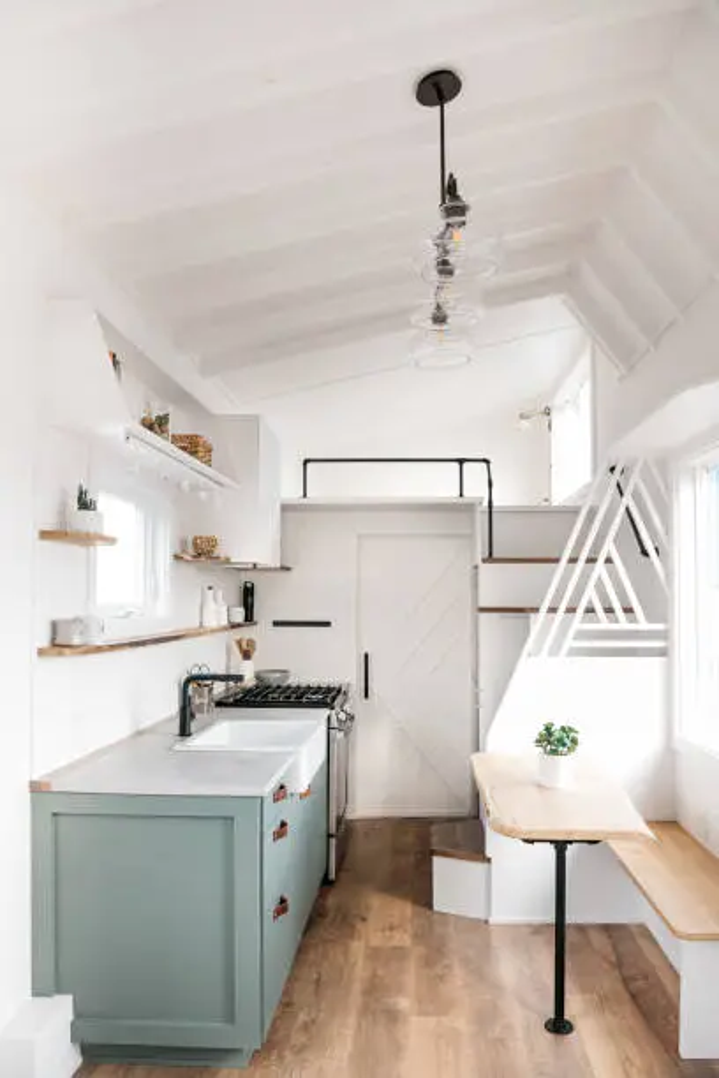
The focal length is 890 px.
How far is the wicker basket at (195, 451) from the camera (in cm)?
405.9
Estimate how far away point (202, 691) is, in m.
4.29
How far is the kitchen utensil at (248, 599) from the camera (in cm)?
587.1
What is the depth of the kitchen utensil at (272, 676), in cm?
564.8
